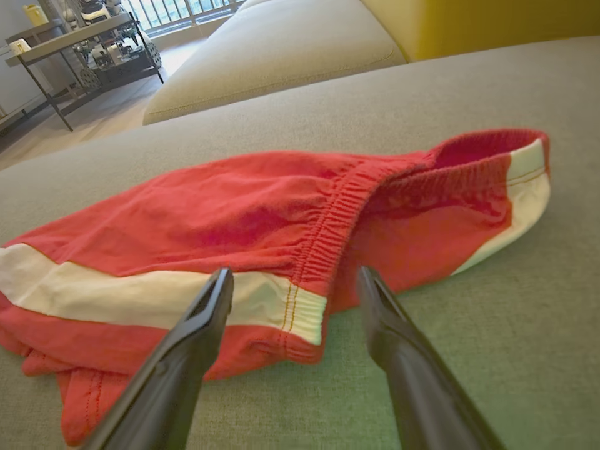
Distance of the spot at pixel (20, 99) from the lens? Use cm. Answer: The spot at pixel (20, 99) sits about 196.5 centimeters away.
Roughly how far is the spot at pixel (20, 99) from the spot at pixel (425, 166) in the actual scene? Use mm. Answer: Approximately 2785 millimeters.
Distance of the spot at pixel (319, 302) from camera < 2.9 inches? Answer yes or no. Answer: No.
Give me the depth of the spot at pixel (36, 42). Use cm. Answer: Maybe 202.2 centimeters.
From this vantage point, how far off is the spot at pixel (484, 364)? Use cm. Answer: Maybe 12.8 centimeters.
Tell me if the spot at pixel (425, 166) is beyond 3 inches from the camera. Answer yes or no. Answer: Yes.
